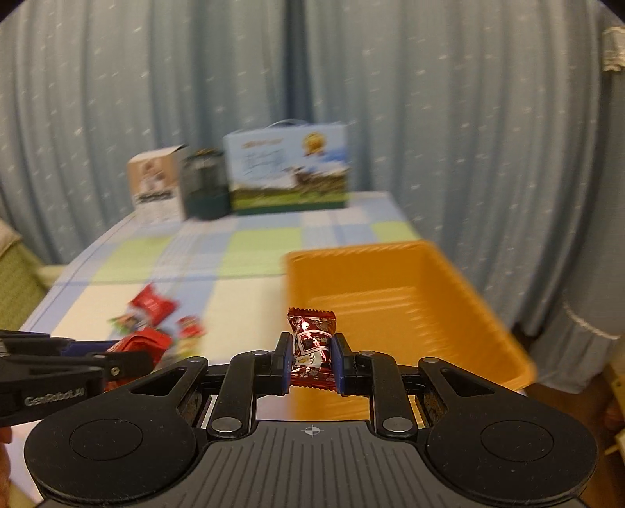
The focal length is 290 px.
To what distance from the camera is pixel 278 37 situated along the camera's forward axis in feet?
1.94

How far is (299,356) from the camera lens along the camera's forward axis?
0.429 ft

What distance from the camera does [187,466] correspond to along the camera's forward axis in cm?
4.2

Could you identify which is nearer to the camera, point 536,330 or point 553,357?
point 553,357

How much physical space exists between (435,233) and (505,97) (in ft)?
1.85

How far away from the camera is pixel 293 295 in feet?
1.08

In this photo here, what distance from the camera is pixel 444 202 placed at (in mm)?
884

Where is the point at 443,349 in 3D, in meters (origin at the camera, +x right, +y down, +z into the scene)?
(0.159, 0.095, 0.319)

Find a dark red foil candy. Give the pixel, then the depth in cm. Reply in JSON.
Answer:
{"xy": [313, 348], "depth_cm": 13.4}

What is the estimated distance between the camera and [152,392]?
72 mm

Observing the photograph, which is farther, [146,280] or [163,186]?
[163,186]

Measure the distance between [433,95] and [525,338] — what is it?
124.9 centimetres

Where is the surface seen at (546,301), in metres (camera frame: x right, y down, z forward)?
(1.100, 0.145, 1.046)

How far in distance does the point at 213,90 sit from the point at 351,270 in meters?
0.75

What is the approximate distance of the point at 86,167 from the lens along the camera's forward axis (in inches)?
30.54

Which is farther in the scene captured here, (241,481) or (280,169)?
(280,169)

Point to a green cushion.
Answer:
(16, 289)

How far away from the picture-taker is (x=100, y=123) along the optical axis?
0.71m

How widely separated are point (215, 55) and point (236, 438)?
0.98 meters
